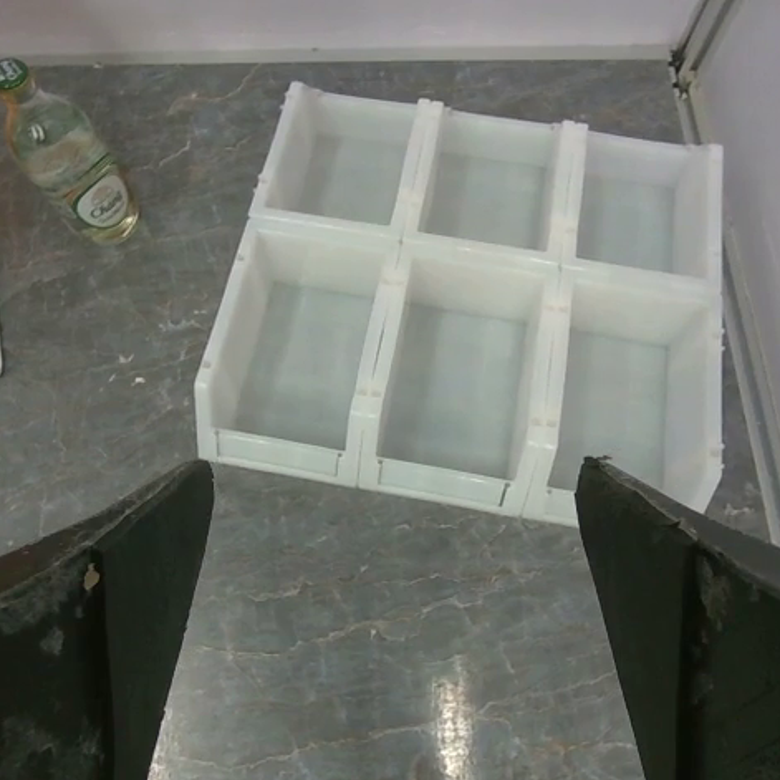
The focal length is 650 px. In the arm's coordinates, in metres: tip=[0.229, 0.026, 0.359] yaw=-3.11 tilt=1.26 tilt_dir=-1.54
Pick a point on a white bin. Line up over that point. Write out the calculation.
White bin: at (288, 363)
Where the gripper would land: (401, 599)
Gap right in the image ~ -0.091 m
Gap up in the image ~ 0.188 m
Image right, in the arm's axes = (cos(yaw), sin(yaw)) = (cos(-3.11), sin(-3.11)) = (-1.000, -0.032)
Image up, in the arm's axes = (-sin(yaw), cos(yaw)) = (0.032, -1.000)
Move = gap right * image right + gap up * image up = -0.091 * (-1.000, -0.032) + 0.188 * (0.032, -1.000) = (0.097, -0.185) m
New position = tip + move = (0.229, 0.026) + (0.097, -0.185) = (0.326, -0.159) m
Length of the move = sqrt(0.097**2 + (-0.185)**2) = 0.209 m
Lined up already (within 0.02 m)? 0.209 >= 0.02, so no
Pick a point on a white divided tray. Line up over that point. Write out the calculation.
White divided tray: at (472, 305)
Where the gripper would land: (401, 599)
Gap right in the image ~ 0.062 m
Gap up in the image ~ 0.229 m
Image right, in the arm's axes = (cos(yaw), sin(yaw)) = (cos(-3.11), sin(-3.11)) = (-1.000, -0.032)
Image up, in the arm's axes = (-sin(yaw), cos(yaw)) = (0.032, -1.000)
Move = gap right * image right + gap up * image up = 0.062 * (-1.000, -0.032) + 0.229 * (0.032, -1.000) = (-0.055, -0.231) m
New position = tip + move = (0.229, 0.026) + (-0.055, -0.231) = (0.174, -0.205) m
Length of the move = sqrt((-0.055)**2 + (-0.231)**2) = 0.237 m
Lined up already (within 0.02 m)? 0.237 >= 0.02, so no
